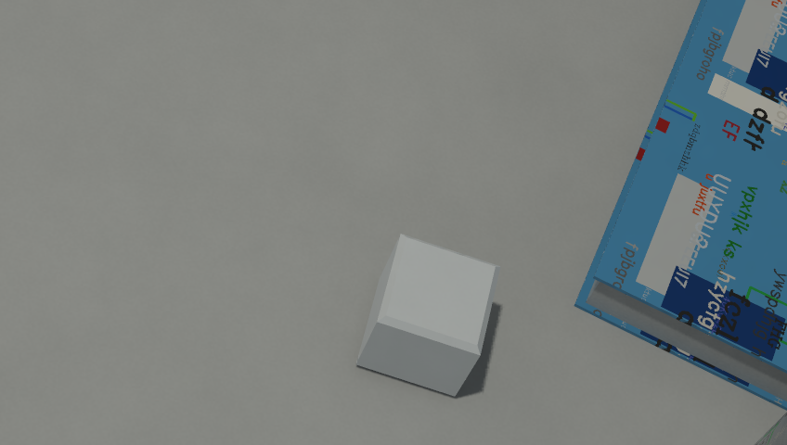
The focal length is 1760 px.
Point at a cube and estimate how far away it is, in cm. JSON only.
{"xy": [429, 315], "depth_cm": 35.8}
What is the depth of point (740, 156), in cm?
41.0
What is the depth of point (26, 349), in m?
0.36
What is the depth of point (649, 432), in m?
0.38
